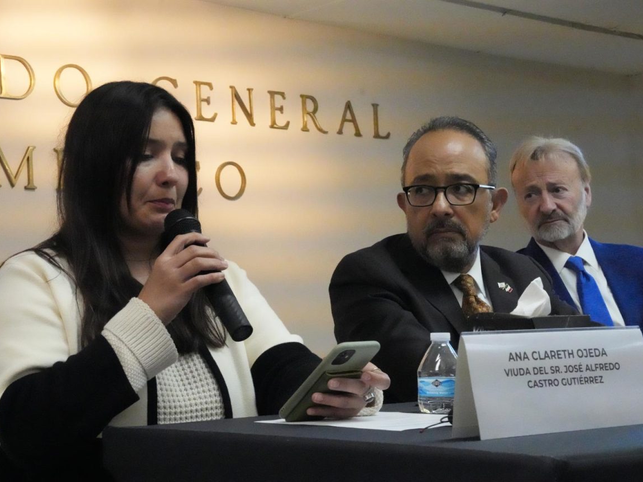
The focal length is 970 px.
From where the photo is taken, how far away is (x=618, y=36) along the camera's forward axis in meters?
6.26

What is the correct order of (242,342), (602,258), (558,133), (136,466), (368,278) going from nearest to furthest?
(136,466) → (242,342) → (368,278) → (602,258) → (558,133)

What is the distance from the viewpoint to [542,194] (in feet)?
11.2

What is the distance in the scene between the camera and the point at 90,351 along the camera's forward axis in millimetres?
1522

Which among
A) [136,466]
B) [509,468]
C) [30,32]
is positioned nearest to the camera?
[509,468]

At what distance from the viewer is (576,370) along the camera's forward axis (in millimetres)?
1132

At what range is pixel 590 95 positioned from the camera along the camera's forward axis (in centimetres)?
704

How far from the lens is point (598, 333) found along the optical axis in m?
1.19

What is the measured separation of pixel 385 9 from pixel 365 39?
1.45ft

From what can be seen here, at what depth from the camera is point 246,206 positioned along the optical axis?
5222mm

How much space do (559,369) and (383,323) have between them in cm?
115

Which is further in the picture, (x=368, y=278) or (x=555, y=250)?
(x=555, y=250)

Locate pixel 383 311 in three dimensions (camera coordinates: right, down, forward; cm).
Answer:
(15, 16, 228)

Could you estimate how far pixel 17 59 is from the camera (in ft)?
14.7

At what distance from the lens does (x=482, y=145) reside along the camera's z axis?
261 cm

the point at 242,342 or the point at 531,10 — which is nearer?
the point at 242,342

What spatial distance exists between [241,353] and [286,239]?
3462 millimetres

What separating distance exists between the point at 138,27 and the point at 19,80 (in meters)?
0.71

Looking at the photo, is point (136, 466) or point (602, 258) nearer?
point (136, 466)

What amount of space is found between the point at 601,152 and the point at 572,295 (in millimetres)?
4235

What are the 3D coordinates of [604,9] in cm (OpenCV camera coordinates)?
(166, -136, 573)

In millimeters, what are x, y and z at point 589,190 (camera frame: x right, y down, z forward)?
(976, -184, 3559)

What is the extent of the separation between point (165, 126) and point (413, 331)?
0.74 meters
